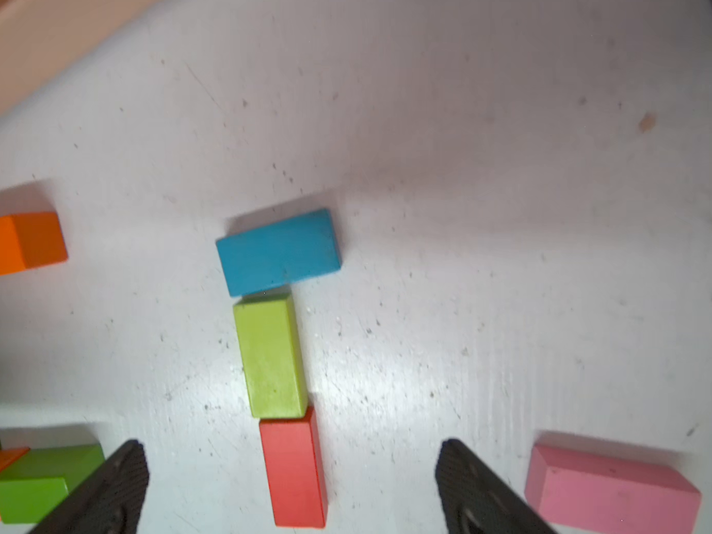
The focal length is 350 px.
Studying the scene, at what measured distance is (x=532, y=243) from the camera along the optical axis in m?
0.179

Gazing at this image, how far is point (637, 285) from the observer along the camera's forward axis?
7.12 inches

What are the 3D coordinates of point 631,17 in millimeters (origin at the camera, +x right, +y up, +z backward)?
(111, 96, -163)

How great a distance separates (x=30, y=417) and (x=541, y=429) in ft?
1.048

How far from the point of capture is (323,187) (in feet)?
0.582

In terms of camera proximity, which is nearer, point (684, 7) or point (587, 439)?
point (684, 7)

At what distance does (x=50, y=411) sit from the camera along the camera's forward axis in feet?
0.678

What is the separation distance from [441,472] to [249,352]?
113 millimetres

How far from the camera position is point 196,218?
181 mm

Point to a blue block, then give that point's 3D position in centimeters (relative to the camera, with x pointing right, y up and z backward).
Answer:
(279, 250), at (-3.9, 0.8, -16.8)

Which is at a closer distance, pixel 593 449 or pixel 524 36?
pixel 524 36

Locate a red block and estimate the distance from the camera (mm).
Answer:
(295, 469), 190 mm

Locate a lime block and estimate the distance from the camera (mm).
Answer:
(271, 355), 179 mm

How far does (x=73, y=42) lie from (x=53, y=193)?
0.265ft

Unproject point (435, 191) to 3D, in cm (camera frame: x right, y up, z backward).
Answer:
(3.6, 3.4, -17.6)

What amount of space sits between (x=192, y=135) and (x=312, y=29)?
3.11 inches

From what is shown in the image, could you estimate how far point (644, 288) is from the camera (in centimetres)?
18.1

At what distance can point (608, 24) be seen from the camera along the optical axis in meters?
0.163

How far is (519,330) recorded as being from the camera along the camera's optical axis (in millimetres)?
186
